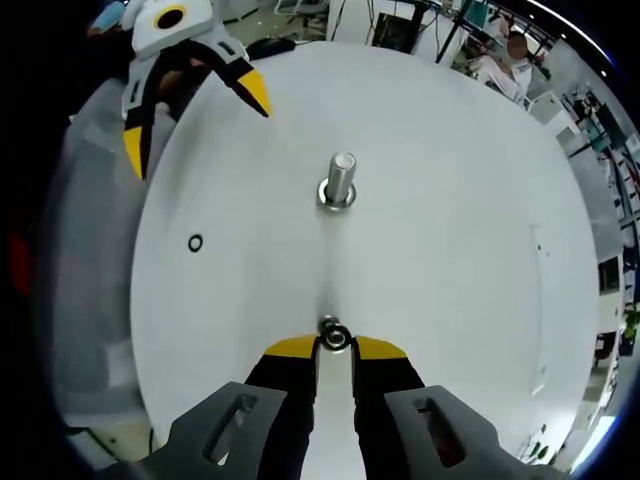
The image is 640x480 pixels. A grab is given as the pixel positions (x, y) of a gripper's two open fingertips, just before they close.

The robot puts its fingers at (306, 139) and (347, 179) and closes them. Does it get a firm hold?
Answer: No

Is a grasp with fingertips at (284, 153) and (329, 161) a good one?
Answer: No

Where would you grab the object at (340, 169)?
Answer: [[314, 179], [363, 189]]

